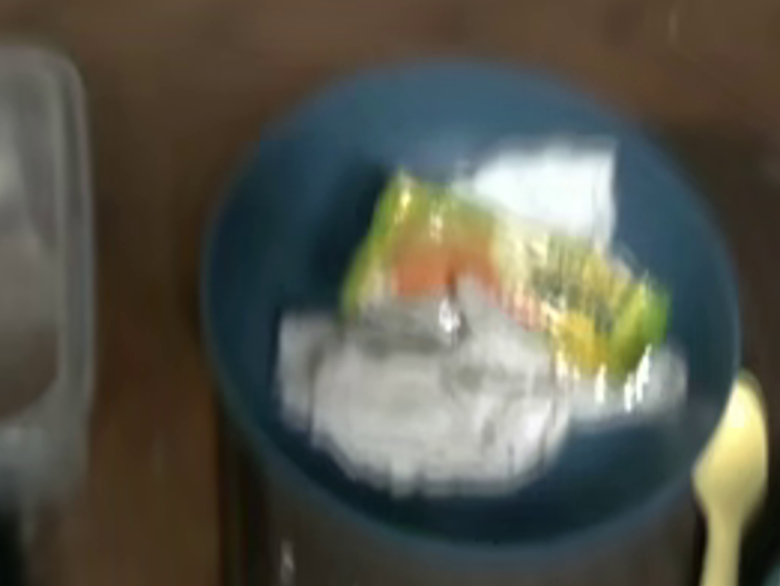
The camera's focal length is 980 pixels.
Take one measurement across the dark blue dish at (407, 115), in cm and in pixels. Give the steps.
Real size ~ 19.6 cm
Opposite edges: (229, 193), (712, 424)
Size in pixels = sqrt((712 - 229)**2 + (424 - 193)**2) = 535 px
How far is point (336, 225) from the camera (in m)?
0.404
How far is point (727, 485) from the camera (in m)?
0.376
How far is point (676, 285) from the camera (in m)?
0.391
